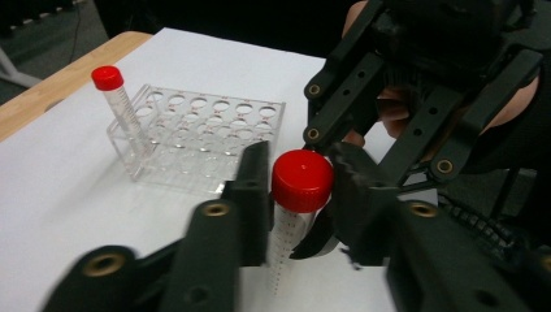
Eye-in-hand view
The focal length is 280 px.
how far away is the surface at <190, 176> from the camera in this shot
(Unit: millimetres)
299 mm
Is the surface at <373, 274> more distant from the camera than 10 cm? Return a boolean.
true
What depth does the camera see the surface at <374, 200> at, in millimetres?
70 mm
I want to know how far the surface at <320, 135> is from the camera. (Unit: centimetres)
12.8 cm
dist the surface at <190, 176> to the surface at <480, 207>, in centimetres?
118.4 cm
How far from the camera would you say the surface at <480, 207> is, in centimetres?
107.6 cm
